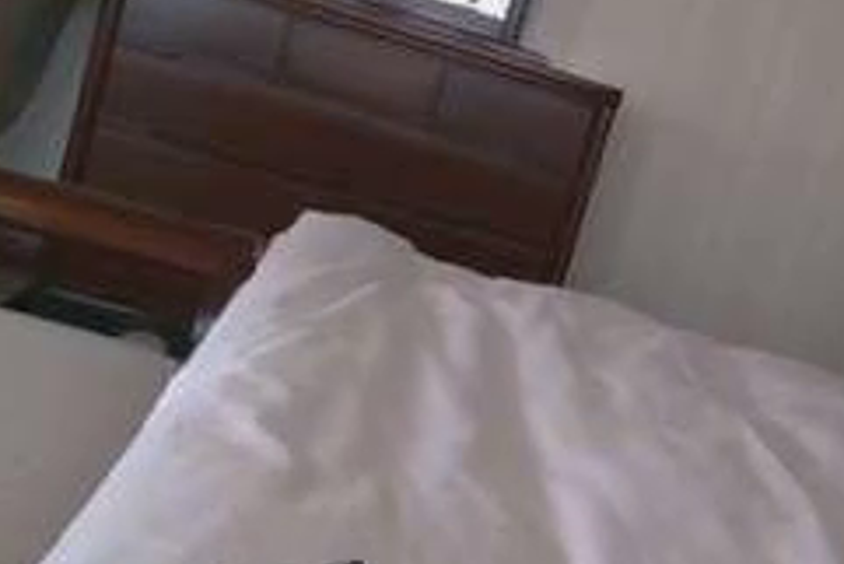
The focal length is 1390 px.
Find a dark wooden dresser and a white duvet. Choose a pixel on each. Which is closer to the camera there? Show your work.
Dark wooden dresser: at (246, 96), depth ≈ 300.1 cm
White duvet: at (597, 506), depth ≈ 90.9 cm
Compare the depths: 90.9 < 300.1
Answer: white duvet
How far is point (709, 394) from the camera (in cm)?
136.3
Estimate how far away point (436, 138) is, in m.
3.069
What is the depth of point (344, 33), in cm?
300.3
